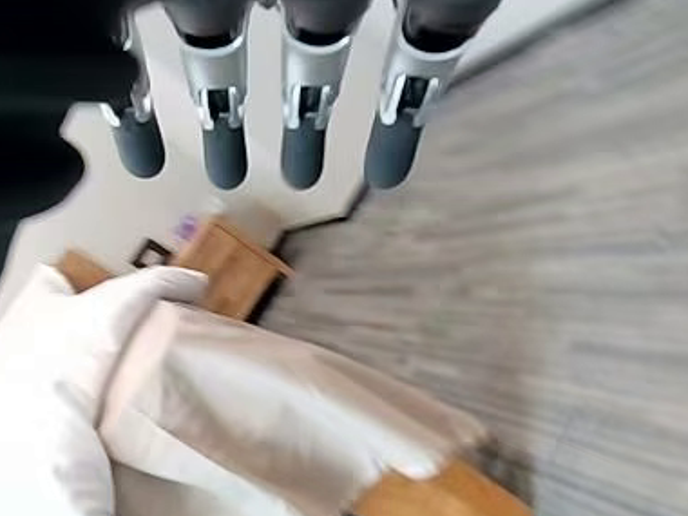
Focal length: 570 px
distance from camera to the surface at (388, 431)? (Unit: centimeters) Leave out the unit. 71.2
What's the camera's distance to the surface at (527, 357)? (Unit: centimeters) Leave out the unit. 105.1
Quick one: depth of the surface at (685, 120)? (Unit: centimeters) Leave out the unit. 114.3
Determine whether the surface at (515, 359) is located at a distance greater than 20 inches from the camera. yes
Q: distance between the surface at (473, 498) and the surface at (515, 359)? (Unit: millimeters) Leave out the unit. 357
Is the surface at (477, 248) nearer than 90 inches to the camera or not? yes
